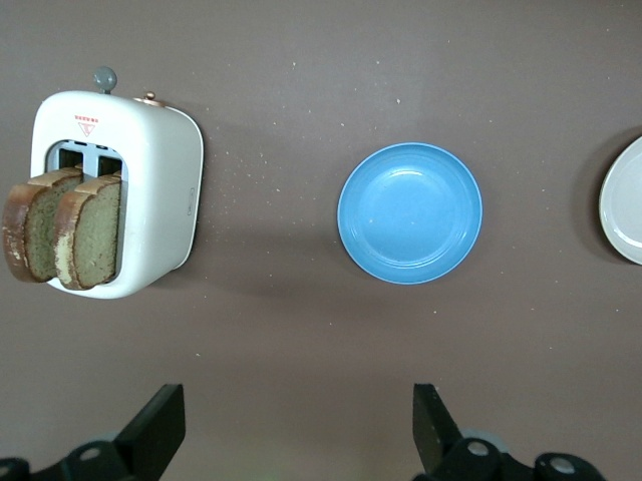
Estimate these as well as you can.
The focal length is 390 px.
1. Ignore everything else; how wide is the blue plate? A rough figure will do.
20 centimetres
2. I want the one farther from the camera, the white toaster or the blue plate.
the blue plate
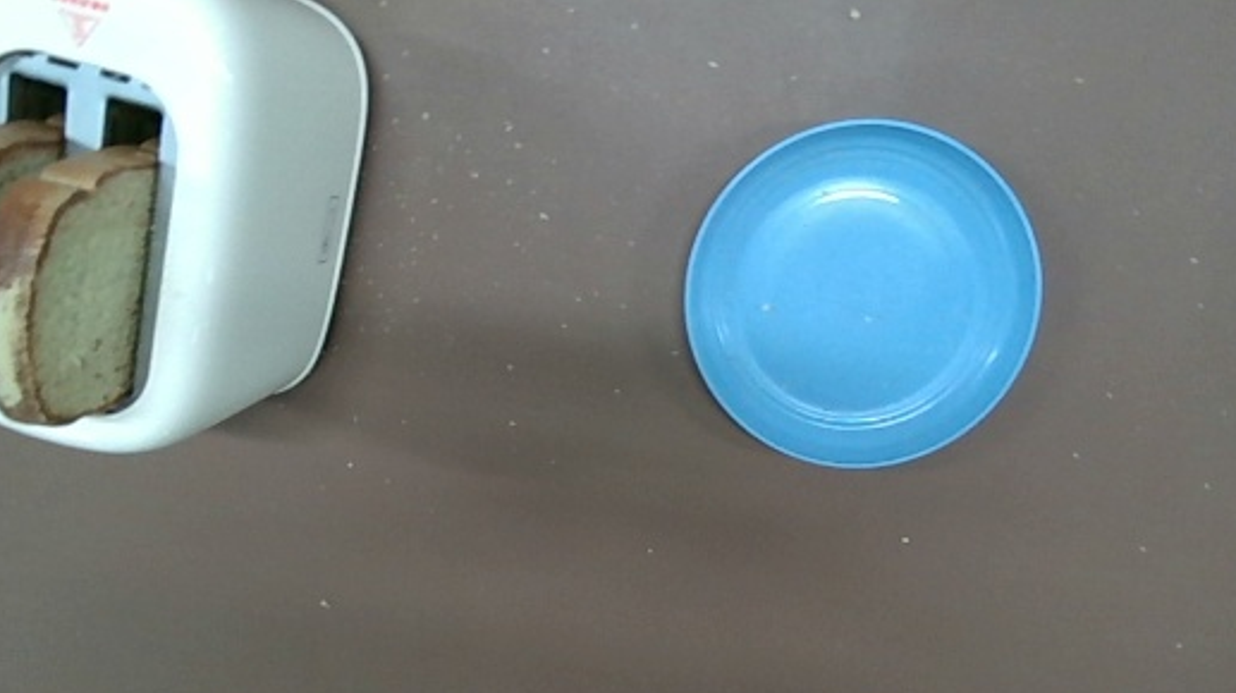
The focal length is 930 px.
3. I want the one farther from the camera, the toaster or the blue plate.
the blue plate
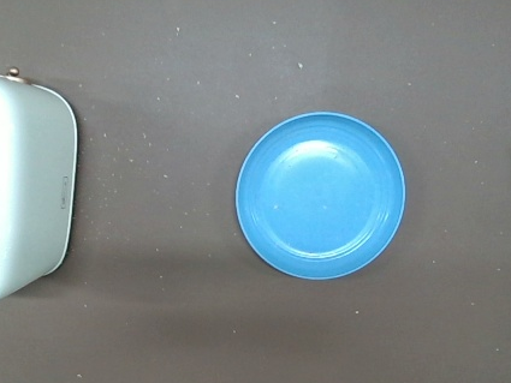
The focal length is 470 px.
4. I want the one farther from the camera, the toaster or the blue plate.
the blue plate
